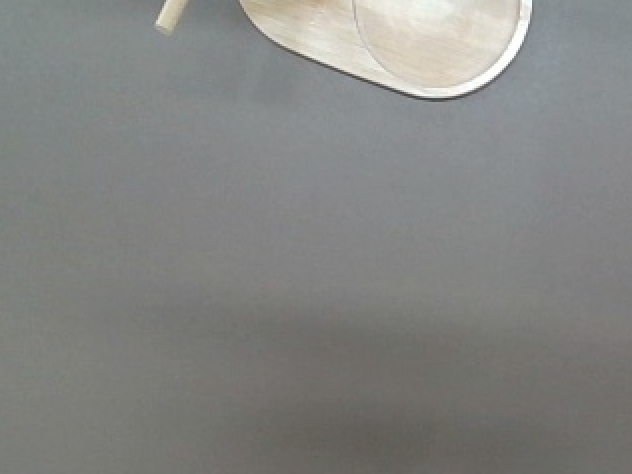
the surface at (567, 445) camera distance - 585 mm.
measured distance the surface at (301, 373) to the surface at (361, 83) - 228 mm.
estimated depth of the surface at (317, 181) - 598 mm.
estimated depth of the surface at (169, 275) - 625 mm.
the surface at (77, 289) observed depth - 639 mm.
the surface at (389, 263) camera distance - 595 mm.
